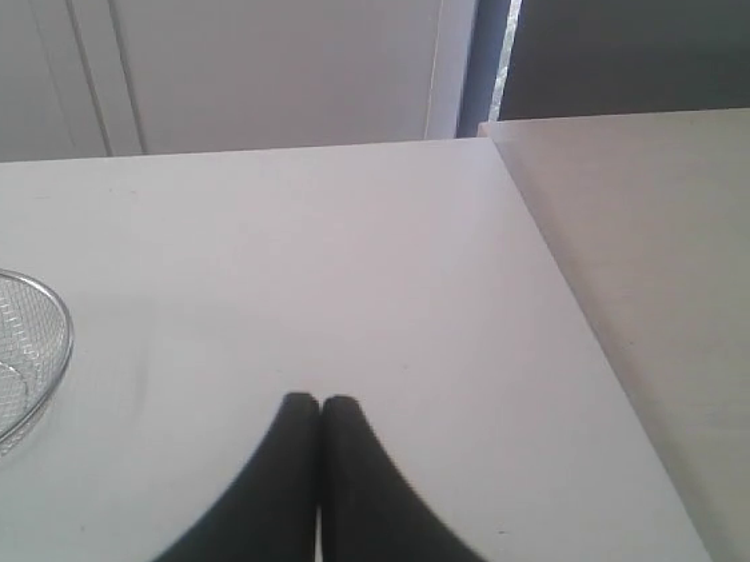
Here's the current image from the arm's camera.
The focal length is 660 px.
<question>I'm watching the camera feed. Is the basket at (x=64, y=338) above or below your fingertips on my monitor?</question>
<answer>above</answer>
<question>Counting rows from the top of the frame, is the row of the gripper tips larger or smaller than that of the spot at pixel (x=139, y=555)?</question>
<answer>smaller</answer>
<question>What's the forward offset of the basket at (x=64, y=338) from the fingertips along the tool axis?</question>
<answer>roughly 13.7 inches</answer>
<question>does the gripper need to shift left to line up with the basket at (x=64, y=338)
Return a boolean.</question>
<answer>true</answer>
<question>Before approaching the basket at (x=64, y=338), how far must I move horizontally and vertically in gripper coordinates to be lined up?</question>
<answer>7.5 inches to the left; 5.8 inches down</answer>
